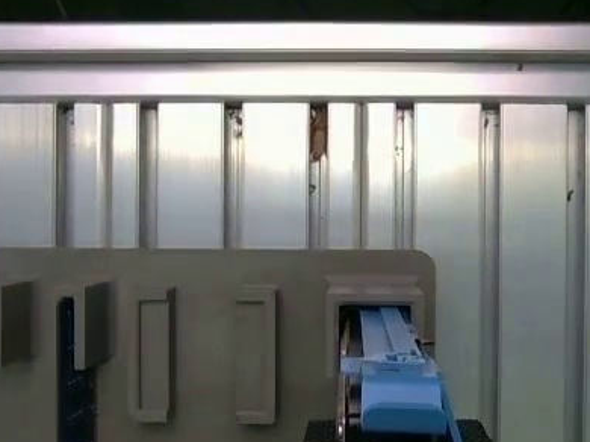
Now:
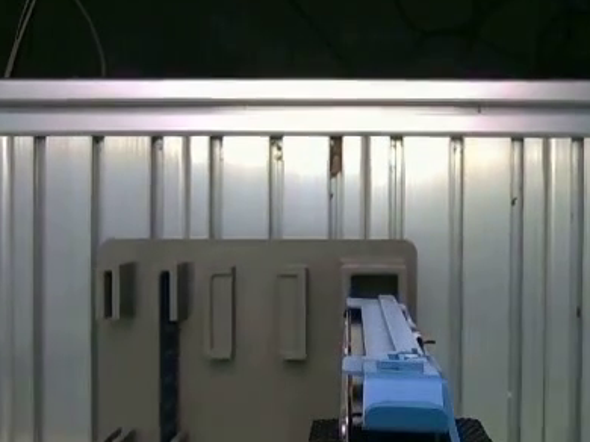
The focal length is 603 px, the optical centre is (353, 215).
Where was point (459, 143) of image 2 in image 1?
[493, 113]
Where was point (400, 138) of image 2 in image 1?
[409, 106]
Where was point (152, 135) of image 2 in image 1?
[57, 102]
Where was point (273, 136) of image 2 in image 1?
[229, 105]
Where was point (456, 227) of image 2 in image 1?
[489, 234]
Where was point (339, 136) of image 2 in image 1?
[323, 104]
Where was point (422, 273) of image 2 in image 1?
[443, 304]
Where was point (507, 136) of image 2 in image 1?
[562, 103]
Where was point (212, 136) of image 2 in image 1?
[143, 105]
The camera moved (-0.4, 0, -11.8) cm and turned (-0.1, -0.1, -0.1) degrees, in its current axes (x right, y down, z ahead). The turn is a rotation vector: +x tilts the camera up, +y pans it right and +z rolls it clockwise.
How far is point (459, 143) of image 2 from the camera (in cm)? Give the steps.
In image 1: (493, 113)
Lens distortion: small
Corrected for the turn = (493, 113) rotated by (0.1, 0.1, 0.1) degrees = (494, 112)
Shift in x = 494 - 459 = 35 px
Pixels from centre = 494 - 353 = 141 px
Depth = (focal length * move right - pixels from centre * move ahead) / shift = (603 * (-0.4) - 141 * (-11.8)) / 35 = (-241.2 - (-1663.8)) / 35 = 1422.6 / 35 = 40.6 cm
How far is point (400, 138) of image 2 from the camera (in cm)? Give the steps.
In image 1: (409, 106)
Lens distortion: small
Corrected for the turn = (409, 106) rotated by (0.1, 0.1, 0.1) degrees = (410, 105)
Shift in y = 105 - 138 = -33 px
Pixels from centre = 105 - 215 = -110 px
Depth = (focal length * move down - pixels from centre * move ahead) / shift = (603 * 0 - (-110) * (-11.8)) / (-33) = (0 - 1298) / (-33) = -1298 / (-33) = 39.3 cm
